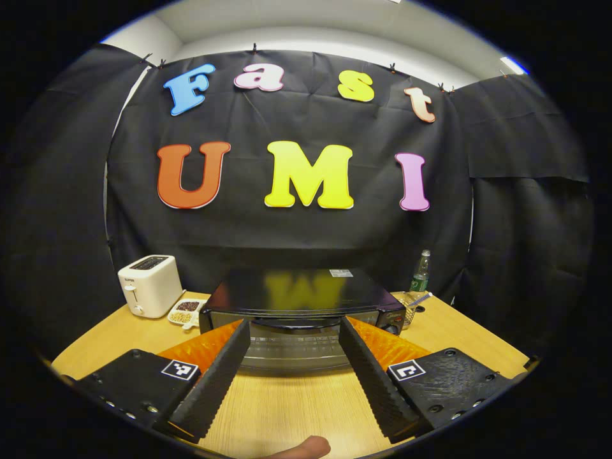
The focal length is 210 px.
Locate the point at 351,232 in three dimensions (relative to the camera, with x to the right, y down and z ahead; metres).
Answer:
(0.165, 0.011, 0.721)

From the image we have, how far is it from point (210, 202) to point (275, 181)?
0.796 ft

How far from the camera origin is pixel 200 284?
65.3cm

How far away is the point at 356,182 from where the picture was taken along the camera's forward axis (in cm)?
73.1

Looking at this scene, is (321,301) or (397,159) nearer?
(321,301)

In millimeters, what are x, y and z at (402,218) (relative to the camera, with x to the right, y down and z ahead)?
(386, -49, 748)

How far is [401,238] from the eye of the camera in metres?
0.75

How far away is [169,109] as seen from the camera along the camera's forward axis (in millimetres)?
581

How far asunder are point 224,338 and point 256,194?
2.022 ft

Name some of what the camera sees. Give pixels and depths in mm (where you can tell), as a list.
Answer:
- table [302, 408]
- wire holder [412, 305]
- white toaster [151, 284]: 377 mm
- green bottle [419, 273]: 555 mm
- black electric oven [302, 300]: 283 mm

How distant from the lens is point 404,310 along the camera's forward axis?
0.26m

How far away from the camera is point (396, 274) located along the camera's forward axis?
0.77m

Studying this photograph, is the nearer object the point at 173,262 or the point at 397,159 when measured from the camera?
the point at 173,262

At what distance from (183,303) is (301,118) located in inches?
33.57

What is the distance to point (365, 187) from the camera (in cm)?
73.4

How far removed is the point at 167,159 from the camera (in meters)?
0.60

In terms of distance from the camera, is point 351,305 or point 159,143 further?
point 159,143

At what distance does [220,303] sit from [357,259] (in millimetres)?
574
